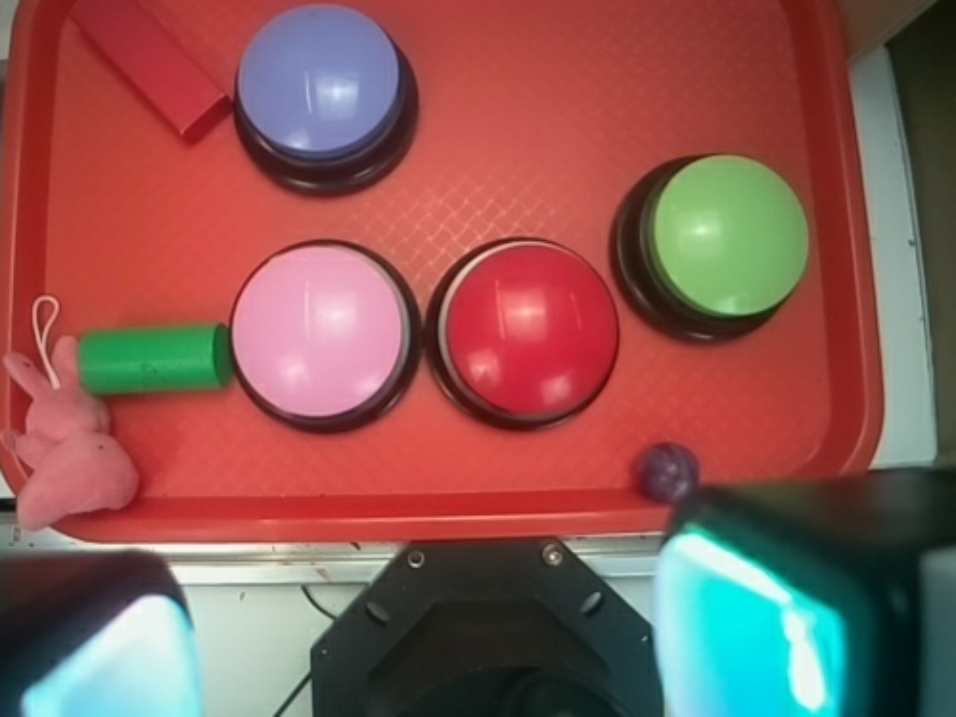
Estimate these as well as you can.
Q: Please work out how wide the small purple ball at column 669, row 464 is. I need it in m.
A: 0.03 m.
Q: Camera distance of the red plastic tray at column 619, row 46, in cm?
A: 31 cm.
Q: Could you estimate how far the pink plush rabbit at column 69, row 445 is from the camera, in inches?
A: 10 in.
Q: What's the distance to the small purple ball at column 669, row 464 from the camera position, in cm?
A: 28 cm.
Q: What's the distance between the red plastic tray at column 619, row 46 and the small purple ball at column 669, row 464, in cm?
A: 21 cm.
